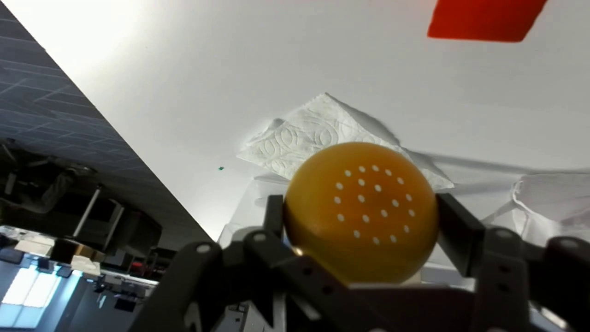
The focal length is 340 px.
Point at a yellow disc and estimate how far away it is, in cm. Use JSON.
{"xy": [361, 216], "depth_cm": 13.3}
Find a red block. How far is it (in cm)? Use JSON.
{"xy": [476, 20], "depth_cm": 14.7}
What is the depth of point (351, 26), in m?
0.199
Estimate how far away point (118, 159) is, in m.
2.601
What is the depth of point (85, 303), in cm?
594.3
